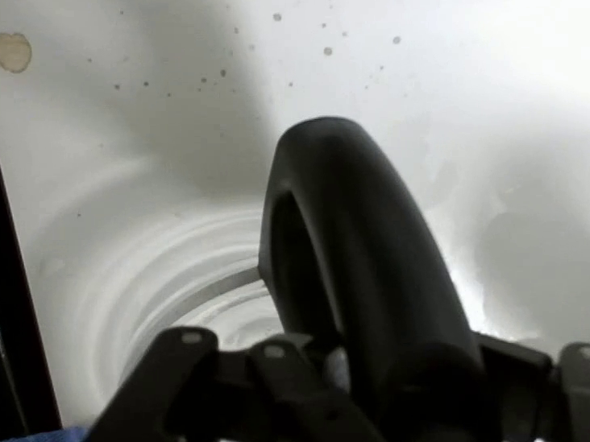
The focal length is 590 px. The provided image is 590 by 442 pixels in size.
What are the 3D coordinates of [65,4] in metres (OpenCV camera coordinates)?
(-0.073, -0.069, 0.189)

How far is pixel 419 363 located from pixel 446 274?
0.025 metres

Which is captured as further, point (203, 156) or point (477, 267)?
point (477, 267)

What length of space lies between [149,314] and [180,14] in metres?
0.120

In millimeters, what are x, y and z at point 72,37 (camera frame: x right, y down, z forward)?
(-73, -60, 193)

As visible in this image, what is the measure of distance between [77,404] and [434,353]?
0.199 m

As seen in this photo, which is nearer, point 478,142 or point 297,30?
point 297,30

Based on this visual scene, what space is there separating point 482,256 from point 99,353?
0.174m

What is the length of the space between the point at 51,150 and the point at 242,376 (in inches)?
5.18

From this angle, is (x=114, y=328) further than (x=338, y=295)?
Yes

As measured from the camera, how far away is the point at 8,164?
207 millimetres

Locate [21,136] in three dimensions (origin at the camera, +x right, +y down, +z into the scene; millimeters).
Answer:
(-95, -29, 203)

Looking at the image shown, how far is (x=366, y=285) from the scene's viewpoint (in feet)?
0.408

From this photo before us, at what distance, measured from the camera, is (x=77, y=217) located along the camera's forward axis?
0.220 meters

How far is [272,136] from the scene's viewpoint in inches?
8.78

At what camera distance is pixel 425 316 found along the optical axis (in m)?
0.118

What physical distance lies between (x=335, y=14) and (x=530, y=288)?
161 millimetres

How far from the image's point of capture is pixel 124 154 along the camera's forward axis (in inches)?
8.41

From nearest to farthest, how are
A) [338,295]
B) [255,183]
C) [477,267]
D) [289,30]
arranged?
1. [338,295]
2. [289,30]
3. [255,183]
4. [477,267]

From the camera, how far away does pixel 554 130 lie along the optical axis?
24.8 cm

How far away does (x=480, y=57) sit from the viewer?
227 millimetres

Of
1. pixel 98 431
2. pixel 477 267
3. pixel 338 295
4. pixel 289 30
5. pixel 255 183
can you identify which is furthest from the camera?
pixel 477 267

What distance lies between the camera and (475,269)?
0.272 m
